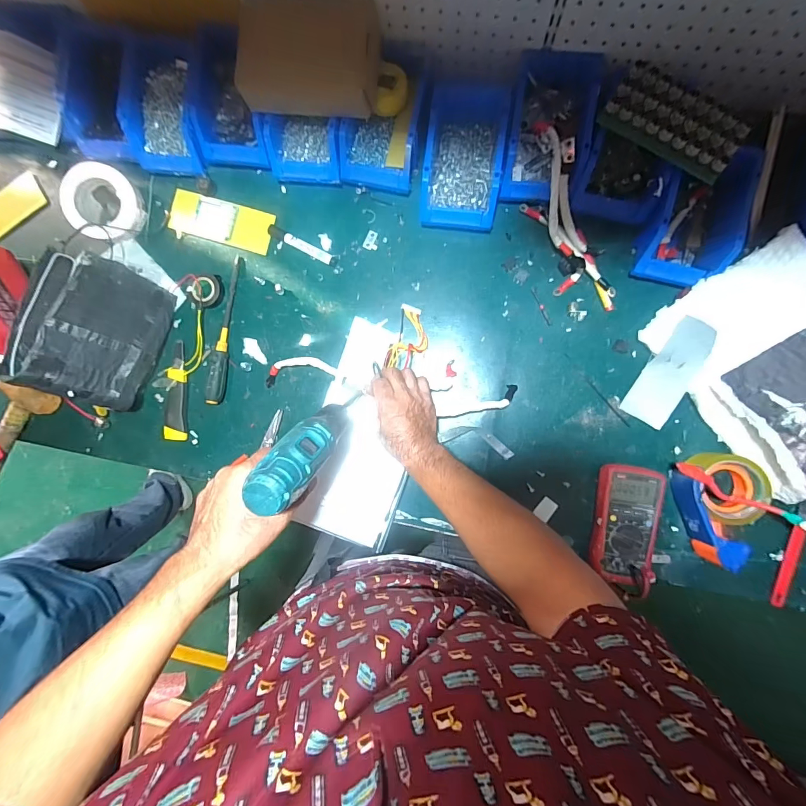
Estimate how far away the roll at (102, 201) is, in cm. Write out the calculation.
Opposite edges: (58, 201), (142, 201)
Real span ≈ 14.7 cm
Apparent span = 142 − 58 = 84 px
Focal length ≈ 380 px
Distance from the camera = focal length × real span / apparent span = 380 × 14.7 / 84 = 66.5 cm
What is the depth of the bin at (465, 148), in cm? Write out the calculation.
Opposite edges: (474, 83), (455, 229)
Real span ≈ 23.2 cm
Apparent span = √((474 − 455)² + (229 − 83)²) = 147 px
Distance from the camera = focal length × real span / apparent span = 380 × 23.2 / 147 = 60.0 cm
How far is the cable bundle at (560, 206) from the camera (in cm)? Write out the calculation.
Opposite edges: (544, 122), (606, 311)
Real span ≈ 30.9 cm
Apparent span = √((606 − 544)² + (311 − 122)²) = 199 px
Distance from the camera = focal length × real span / apparent span = 380 × 30.9 / 199 = 59.0 cm
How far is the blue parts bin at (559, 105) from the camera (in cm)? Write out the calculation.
Opposite edges: (566, 51), (538, 202)
Real span ≈ 23.3 cm
Apparent span = √((566 − 538)² + (202 − 51)²) = 154 px
Distance from the camera = focal length × real span / apparent span = 380 × 23.3 / 154 = 57.5 cm
